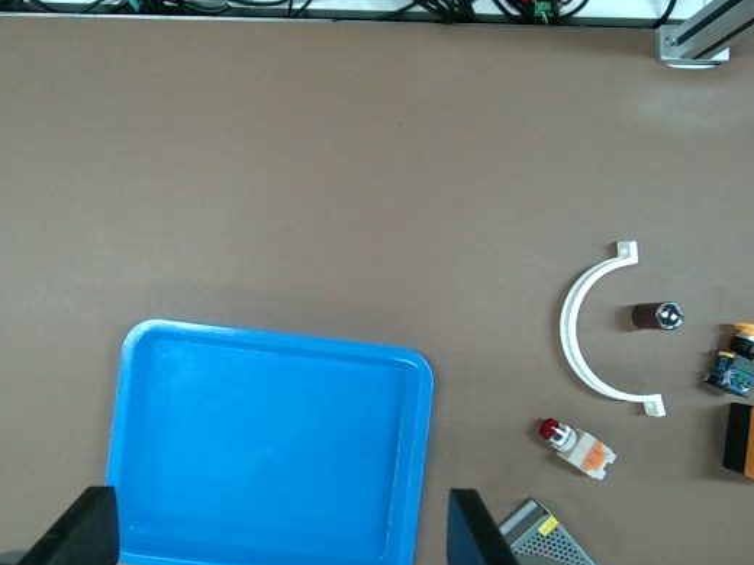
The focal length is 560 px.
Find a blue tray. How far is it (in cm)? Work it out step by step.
Location: (270, 449)
Edge pixels: (112, 438), (420, 474)
Apparent size = √((420 - 112)² + (474 - 438)²) = 310 px
Physical size ≈ 33.0 cm
Depth = focal length × physical size / apparent size = 560 × 33.0 / 310 = 59.6 cm
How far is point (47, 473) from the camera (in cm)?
61.4
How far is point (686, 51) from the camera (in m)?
0.618
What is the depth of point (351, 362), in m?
0.626
